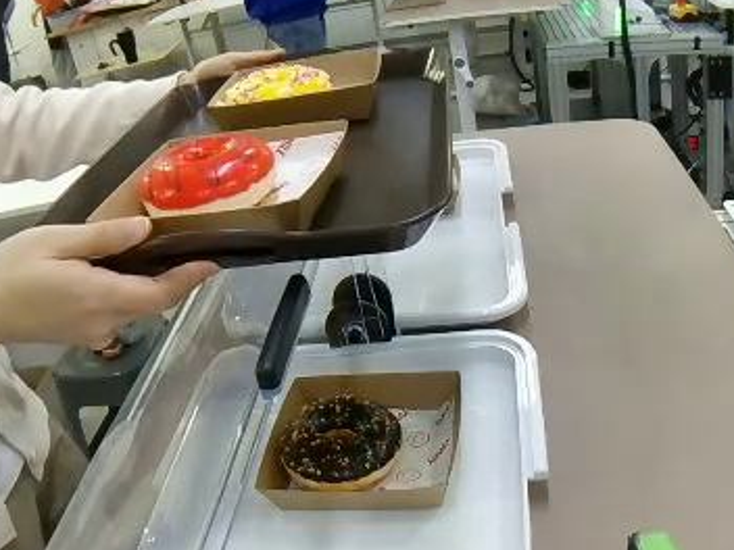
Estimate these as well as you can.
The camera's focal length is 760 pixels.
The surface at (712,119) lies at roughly 233.8 cm from the camera.
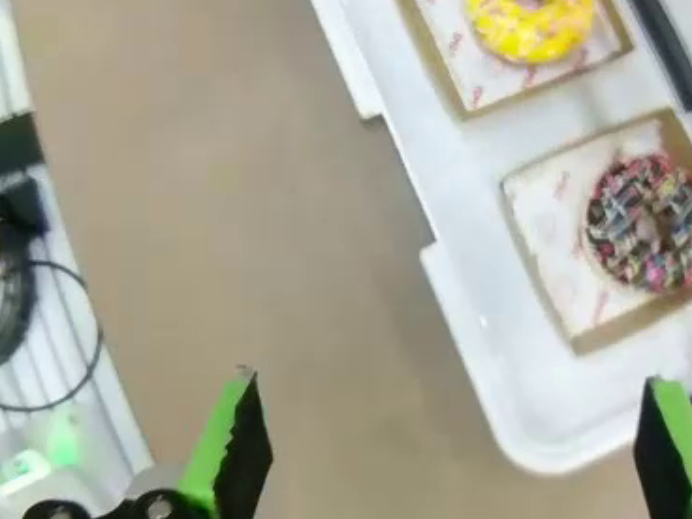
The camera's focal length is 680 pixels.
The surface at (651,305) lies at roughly 44.3 cm from the camera.
